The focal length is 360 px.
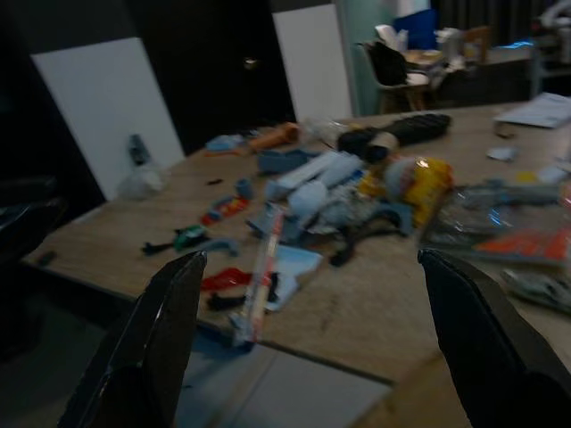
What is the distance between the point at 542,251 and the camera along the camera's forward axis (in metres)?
0.299

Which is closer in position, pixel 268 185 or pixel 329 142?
pixel 268 185

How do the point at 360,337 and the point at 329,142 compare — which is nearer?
the point at 360,337

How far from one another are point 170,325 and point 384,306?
261mm

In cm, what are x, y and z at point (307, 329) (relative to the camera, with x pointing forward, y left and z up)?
(31.1, -1.9, -10.4)

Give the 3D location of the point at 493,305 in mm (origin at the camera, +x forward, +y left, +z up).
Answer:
(77, -45, -21)

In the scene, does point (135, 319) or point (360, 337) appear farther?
point (360, 337)

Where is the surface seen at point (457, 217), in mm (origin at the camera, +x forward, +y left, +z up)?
(373, -178, -8)

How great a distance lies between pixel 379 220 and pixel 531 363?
36.1 cm

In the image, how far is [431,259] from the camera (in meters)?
0.101

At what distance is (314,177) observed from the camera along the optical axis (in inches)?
22.37

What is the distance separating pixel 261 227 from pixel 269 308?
5.17 inches

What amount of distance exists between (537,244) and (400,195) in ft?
0.493

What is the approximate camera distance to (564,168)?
16.74 inches

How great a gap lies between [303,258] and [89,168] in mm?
914

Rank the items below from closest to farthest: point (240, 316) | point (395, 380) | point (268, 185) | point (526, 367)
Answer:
1. point (526, 367)
2. point (395, 380)
3. point (240, 316)
4. point (268, 185)

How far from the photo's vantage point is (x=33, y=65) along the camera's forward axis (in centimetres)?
104.5

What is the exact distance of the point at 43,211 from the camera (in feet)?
0.781

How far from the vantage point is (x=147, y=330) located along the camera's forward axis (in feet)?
0.237

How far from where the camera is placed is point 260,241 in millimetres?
457

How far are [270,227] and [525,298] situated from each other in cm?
26.6

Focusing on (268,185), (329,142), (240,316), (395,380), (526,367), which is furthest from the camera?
(329,142)

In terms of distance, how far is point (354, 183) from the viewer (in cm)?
51.8
